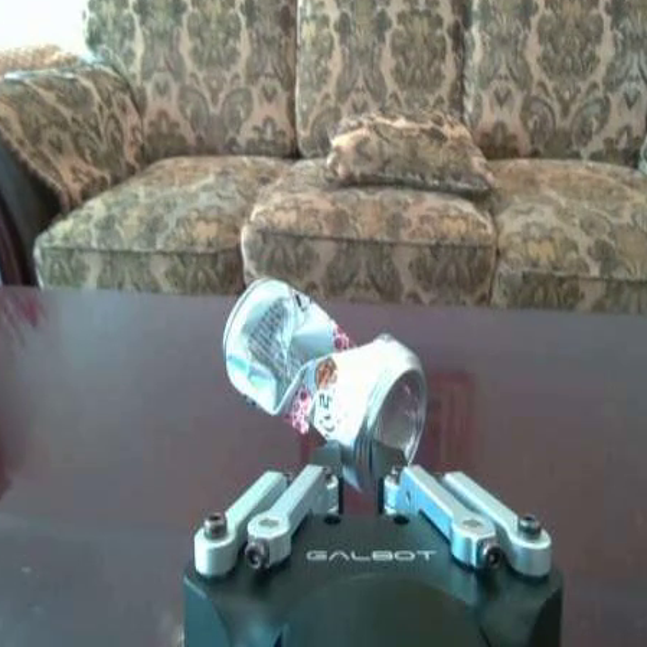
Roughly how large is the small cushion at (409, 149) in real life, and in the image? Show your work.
Real size ≈ 37.9 cm
Edges: (331, 143), (483, 156)
Size in pixels = √((483 - 331)² + (156 - 143)²) = 153 px
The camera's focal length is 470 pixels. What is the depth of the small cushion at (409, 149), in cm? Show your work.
Distance = focal length × real size / size in pixels = 470 × 37.9 / 153 = 116.4 cm
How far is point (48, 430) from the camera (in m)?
0.490
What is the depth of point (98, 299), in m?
0.719
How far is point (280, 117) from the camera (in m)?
1.556
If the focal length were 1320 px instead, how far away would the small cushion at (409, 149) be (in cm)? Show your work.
Distance = focal length × real size / size in pixels = 1320 × 37.9 / 153 = 327.0 cm
